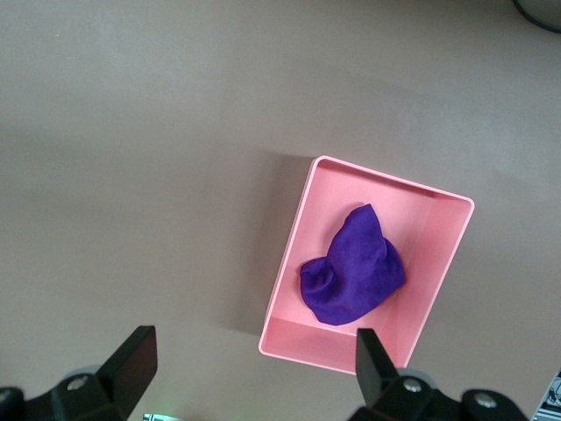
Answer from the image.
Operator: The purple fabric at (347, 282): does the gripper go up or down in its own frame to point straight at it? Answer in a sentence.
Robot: Shift down.
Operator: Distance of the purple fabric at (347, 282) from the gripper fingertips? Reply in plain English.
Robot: Distance from the fingertips to the purple fabric at (347, 282): 43.7 centimetres.
